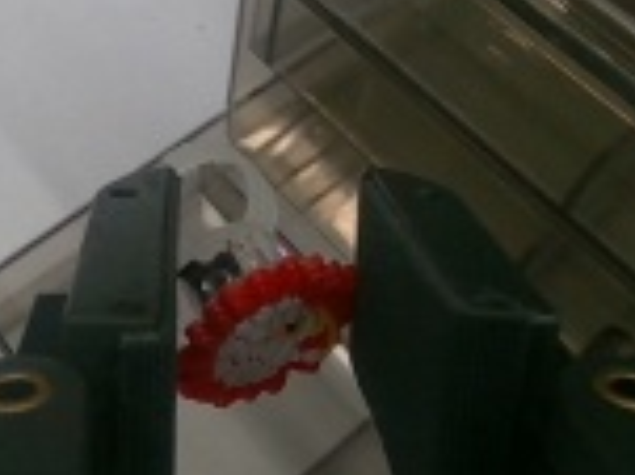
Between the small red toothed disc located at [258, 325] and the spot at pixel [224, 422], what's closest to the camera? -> The small red toothed disc located at [258, 325]
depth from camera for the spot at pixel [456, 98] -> 17.0 cm
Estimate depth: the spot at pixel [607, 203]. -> 15.7 cm
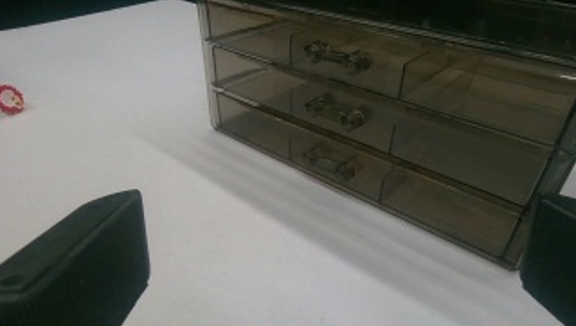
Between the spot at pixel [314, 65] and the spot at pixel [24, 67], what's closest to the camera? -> The spot at pixel [314, 65]
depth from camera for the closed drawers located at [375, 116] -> 21.0 cm
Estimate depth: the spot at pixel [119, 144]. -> 29.5 cm
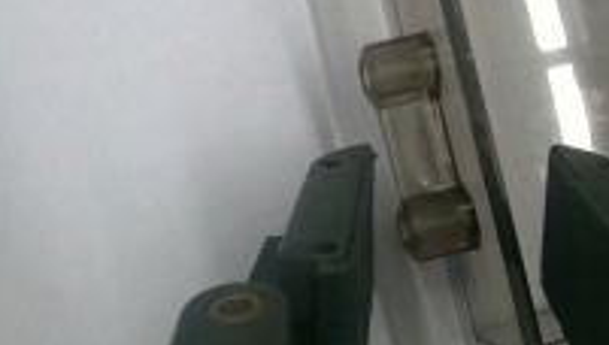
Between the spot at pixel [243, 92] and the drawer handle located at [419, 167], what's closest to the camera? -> The drawer handle located at [419, 167]
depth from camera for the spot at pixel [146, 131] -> 11.3 cm
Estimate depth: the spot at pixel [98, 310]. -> 11.1 cm
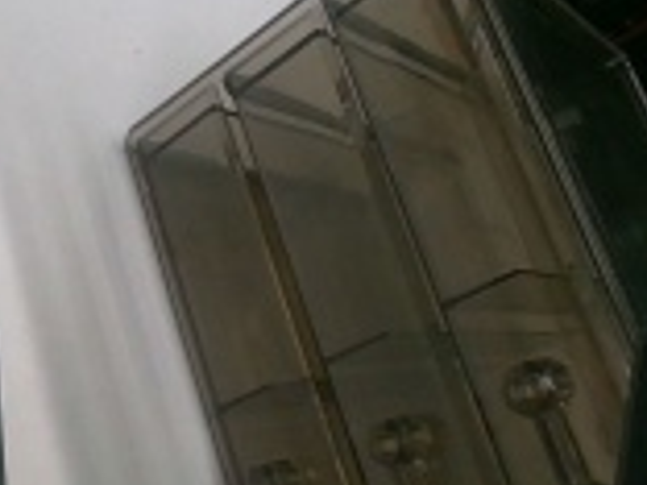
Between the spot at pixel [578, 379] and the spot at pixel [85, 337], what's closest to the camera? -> The spot at pixel [578, 379]
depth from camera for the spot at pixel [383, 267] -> 20.1 cm
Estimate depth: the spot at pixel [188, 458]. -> 21.3 cm
